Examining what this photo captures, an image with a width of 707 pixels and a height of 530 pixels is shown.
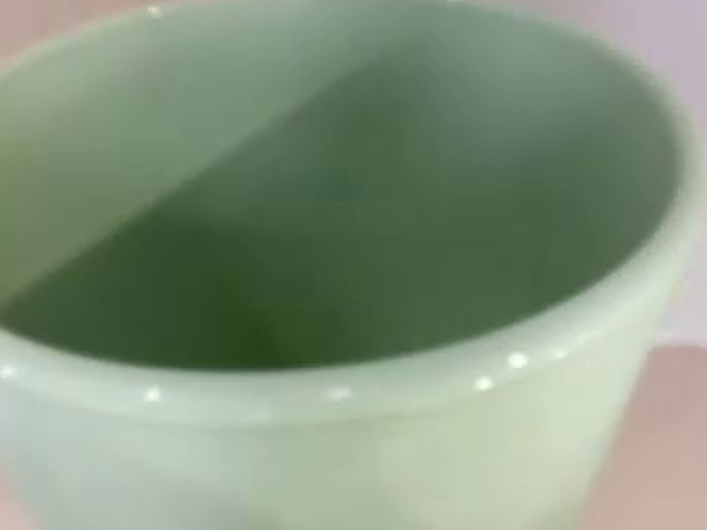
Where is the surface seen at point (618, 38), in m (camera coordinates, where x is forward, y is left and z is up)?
(0.305, -0.115, 0.097)

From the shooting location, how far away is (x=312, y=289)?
0.468 feet

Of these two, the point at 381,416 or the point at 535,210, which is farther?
the point at 535,210

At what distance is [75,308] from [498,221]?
6.9 centimetres

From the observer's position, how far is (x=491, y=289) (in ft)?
0.418

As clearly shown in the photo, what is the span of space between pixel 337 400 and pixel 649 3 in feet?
0.993

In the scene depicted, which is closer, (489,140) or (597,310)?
(597,310)

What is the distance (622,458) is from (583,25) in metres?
0.236

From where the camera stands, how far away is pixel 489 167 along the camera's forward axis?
4.73 inches

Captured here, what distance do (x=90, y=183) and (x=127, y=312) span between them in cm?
2.4

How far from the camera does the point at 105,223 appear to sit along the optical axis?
0.385ft

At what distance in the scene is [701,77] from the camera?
1.015 feet

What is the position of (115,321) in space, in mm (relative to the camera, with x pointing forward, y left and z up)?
(123, 40, -10)

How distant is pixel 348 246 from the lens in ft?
0.453

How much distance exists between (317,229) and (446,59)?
1.55 inches

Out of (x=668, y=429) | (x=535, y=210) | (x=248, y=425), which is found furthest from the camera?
(x=668, y=429)

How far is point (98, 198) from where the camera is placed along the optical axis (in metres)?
0.115

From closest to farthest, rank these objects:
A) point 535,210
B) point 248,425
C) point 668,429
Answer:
point 248,425 < point 535,210 < point 668,429

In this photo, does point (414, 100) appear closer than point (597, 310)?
No

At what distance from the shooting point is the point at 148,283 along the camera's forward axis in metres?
0.128

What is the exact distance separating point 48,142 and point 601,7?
264mm

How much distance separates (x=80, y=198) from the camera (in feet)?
0.368

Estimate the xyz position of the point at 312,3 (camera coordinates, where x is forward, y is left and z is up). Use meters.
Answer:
(0.117, 0.006, 0.042)
